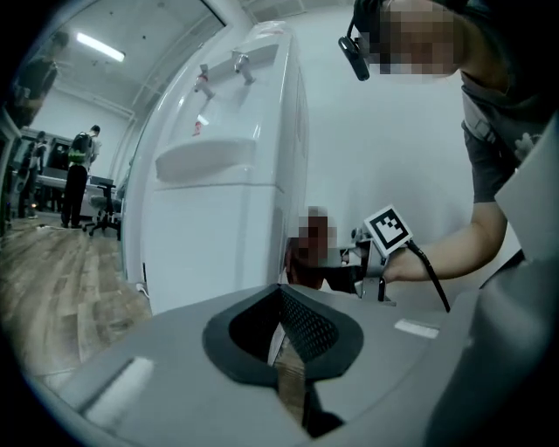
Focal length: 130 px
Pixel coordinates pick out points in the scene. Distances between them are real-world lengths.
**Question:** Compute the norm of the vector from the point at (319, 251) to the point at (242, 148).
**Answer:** Approximately 18.4 cm.

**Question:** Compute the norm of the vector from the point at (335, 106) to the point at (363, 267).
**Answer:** Approximately 54.6 cm.

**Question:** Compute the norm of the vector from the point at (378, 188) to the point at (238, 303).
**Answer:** Approximately 44.2 cm.

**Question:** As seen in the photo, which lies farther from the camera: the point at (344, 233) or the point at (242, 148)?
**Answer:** The point at (344, 233) is the farther one.

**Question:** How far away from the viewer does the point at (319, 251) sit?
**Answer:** 20.4 cm.

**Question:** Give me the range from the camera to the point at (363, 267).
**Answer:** Roughly 17.7 cm from the viewpoint.

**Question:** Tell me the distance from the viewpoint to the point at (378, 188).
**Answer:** The point at (378, 188) sits about 33.5 cm away.

